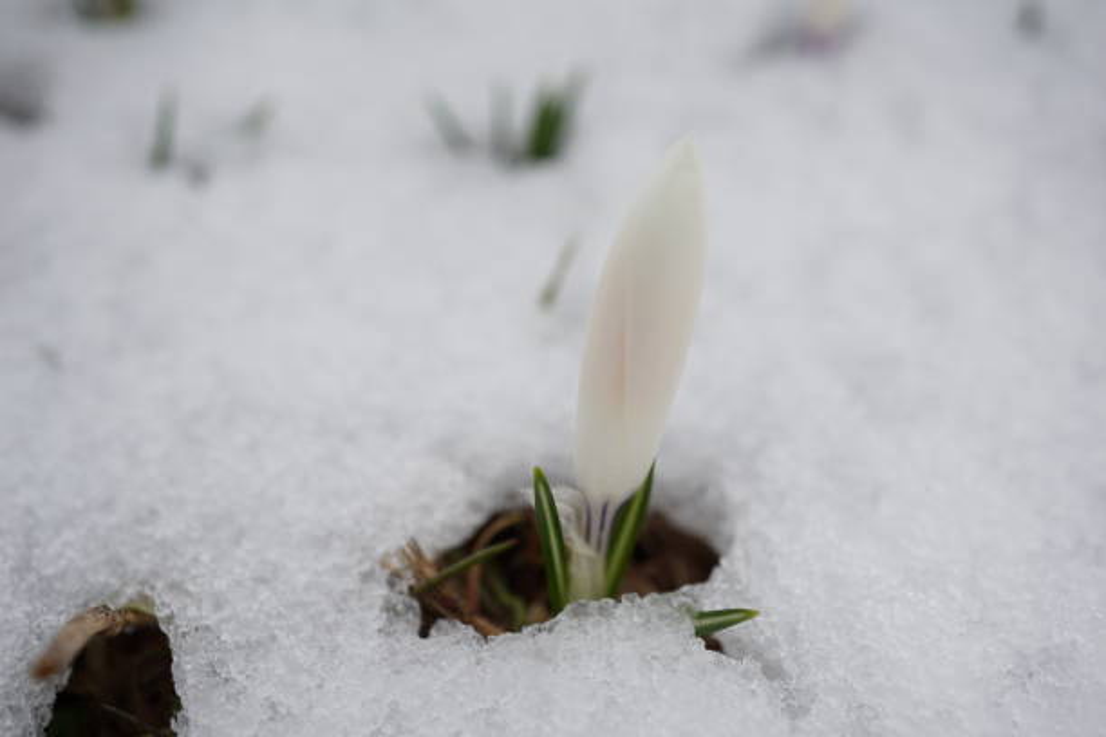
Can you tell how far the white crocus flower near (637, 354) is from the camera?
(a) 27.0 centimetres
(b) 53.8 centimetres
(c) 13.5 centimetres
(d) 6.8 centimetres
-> (c) 13.5 centimetres
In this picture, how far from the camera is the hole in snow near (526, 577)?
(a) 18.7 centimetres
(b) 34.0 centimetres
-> (a) 18.7 centimetres
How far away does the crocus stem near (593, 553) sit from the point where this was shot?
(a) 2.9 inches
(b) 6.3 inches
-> (b) 6.3 inches
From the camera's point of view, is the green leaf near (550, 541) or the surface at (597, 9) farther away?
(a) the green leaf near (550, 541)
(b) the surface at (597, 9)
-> (b) the surface at (597, 9)
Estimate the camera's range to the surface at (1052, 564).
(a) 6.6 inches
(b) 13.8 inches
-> (a) 6.6 inches
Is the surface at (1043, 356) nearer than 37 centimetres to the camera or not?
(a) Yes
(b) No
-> (a) Yes
